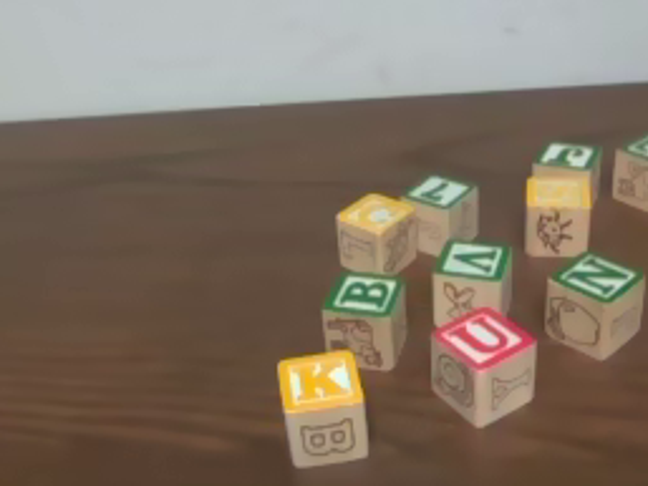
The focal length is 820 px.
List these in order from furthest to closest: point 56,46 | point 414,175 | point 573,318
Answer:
1. point 56,46
2. point 414,175
3. point 573,318

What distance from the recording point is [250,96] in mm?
622

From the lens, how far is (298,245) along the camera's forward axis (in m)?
0.450

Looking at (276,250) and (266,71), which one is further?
(266,71)

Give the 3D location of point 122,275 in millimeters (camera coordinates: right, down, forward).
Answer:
(-111, 18, 442)

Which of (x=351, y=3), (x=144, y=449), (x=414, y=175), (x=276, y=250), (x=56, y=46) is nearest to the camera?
(x=144, y=449)

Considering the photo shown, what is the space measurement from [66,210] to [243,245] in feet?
0.439

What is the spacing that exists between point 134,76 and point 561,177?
0.340 metres

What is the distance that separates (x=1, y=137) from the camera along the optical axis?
629 mm

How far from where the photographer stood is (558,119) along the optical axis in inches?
21.86

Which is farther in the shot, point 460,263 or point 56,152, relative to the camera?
point 56,152

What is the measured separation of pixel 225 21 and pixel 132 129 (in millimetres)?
109

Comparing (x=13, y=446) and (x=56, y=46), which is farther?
(x=56, y=46)

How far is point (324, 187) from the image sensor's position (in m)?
0.504

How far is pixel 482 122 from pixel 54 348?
32.3cm

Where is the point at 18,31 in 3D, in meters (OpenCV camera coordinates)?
(-0.236, -0.163, 0.613)

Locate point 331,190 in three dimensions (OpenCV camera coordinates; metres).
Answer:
(0.003, -0.032, 0.500)

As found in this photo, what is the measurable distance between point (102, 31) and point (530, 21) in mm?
310

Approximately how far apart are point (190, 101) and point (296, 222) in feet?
0.676

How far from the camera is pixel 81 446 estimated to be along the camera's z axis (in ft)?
1.091

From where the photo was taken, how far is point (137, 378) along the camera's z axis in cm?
36.7

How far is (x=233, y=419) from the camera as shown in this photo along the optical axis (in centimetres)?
34.0

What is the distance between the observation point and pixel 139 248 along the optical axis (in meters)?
0.463
